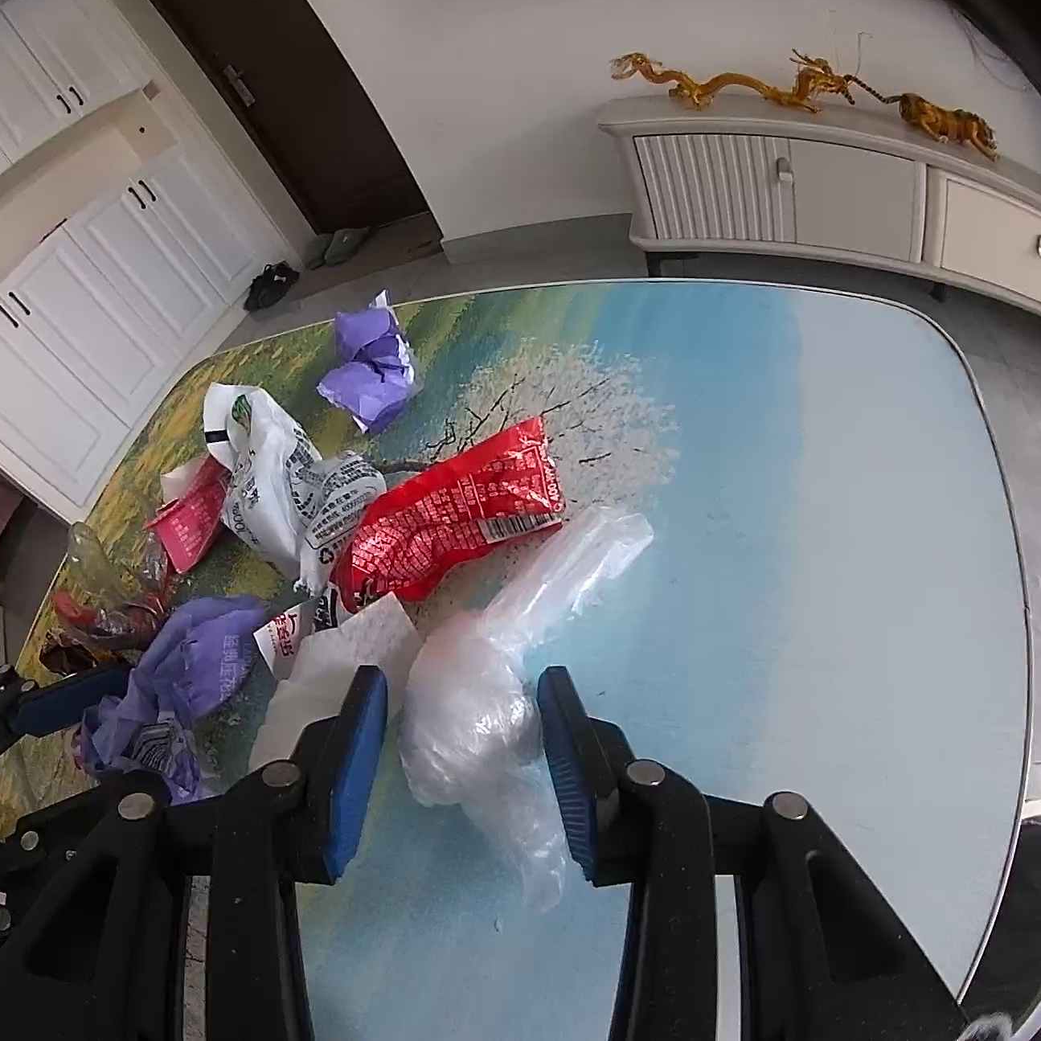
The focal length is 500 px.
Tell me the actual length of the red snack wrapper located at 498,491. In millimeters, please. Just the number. 71
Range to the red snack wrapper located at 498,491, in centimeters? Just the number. 13.5
